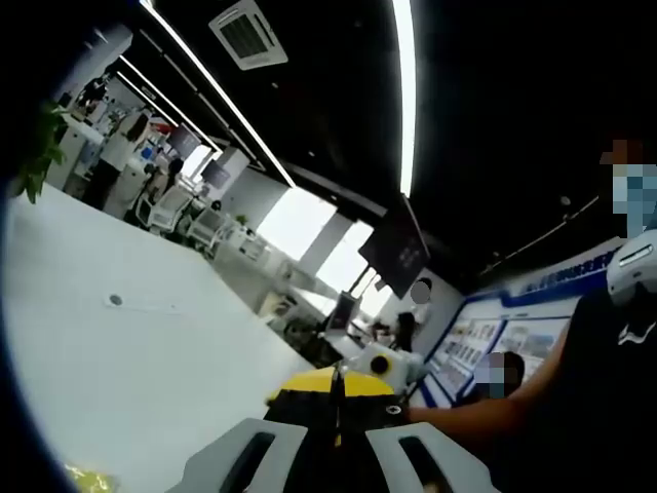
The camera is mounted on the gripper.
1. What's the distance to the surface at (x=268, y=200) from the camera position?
~539.7 cm
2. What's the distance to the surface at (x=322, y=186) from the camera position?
~454.2 cm
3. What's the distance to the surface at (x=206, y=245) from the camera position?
~280.6 cm
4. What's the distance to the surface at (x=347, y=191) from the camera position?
~424.1 cm
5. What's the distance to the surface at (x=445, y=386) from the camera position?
~230.0 cm
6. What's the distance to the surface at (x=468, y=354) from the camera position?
~236.5 cm
